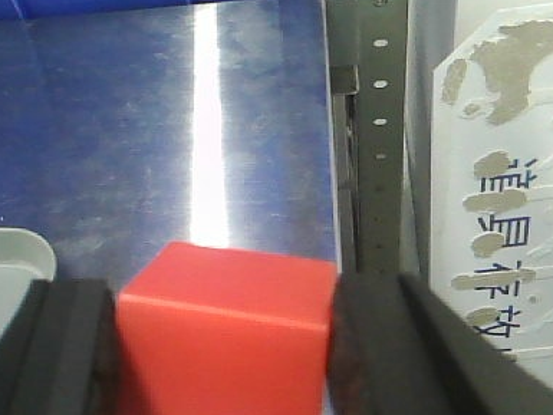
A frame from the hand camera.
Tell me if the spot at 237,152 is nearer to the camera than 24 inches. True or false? True.
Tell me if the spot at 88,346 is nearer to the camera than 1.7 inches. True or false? False.
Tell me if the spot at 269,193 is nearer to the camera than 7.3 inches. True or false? False.
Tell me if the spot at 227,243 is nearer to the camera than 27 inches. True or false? True.
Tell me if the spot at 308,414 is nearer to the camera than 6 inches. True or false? True.
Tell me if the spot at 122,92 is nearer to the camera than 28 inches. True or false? True.
